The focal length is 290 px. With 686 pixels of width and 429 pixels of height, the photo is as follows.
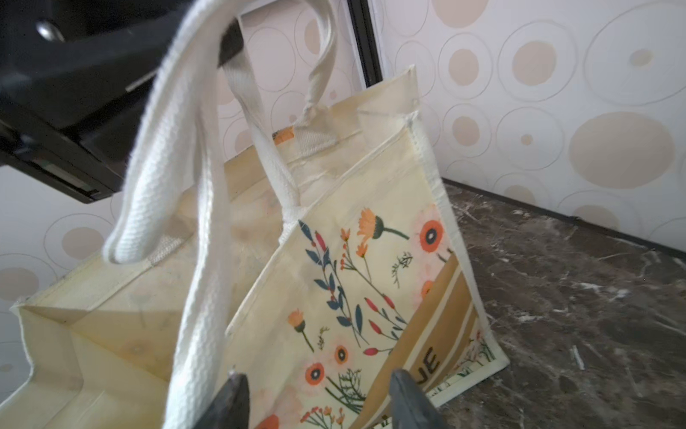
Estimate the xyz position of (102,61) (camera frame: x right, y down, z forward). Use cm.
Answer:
(-8.0, -4.7, 9.0)

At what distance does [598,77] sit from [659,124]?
3.36 inches

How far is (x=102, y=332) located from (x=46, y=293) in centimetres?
4.7

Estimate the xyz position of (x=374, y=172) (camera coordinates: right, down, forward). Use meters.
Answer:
(0.022, -0.029, 0.215)

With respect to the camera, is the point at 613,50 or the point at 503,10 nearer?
the point at 613,50

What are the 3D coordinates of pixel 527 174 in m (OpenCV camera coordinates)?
(0.320, -0.065, 0.535)

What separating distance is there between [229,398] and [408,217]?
0.19m

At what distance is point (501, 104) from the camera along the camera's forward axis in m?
0.51

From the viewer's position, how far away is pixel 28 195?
1.313 ft

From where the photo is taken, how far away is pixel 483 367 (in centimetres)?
34.8

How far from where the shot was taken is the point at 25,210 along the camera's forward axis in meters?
0.40

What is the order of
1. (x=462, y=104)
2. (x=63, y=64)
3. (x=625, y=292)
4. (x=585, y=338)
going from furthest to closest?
(x=462, y=104)
(x=625, y=292)
(x=585, y=338)
(x=63, y=64)

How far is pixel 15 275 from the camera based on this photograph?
1.363ft

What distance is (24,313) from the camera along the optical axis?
171 millimetres

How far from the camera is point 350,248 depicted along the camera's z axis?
0.732 feet

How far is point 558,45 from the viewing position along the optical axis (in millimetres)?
413

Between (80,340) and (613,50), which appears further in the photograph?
(613,50)

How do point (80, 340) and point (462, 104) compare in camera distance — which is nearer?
point (80, 340)

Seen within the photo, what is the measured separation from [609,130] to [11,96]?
57.1cm

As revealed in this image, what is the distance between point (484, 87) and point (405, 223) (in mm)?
398

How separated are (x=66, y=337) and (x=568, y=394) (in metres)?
0.45

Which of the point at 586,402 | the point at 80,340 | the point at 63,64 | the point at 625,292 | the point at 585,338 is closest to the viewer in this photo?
the point at 63,64

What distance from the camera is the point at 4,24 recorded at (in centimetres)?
8.1
